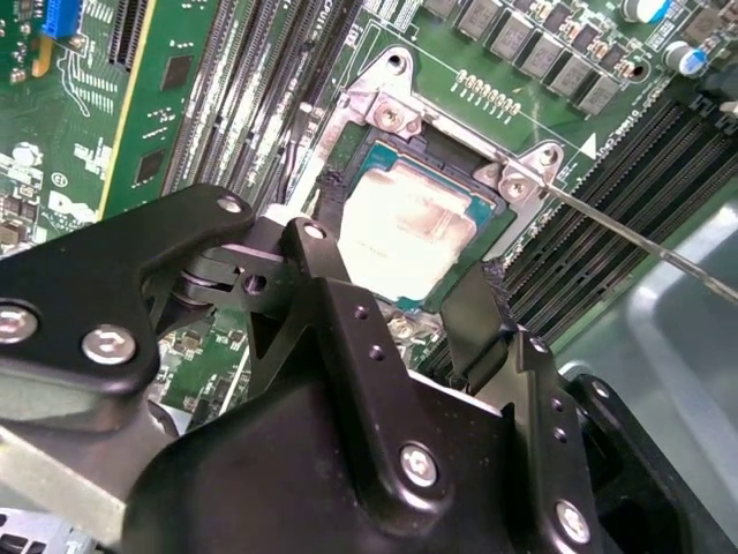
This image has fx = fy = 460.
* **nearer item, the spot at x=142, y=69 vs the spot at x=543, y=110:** spot at x=142, y=69
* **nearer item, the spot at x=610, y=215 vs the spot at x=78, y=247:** spot at x=78, y=247
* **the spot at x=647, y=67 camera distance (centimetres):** 12.9
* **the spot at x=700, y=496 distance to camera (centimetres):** 12.6
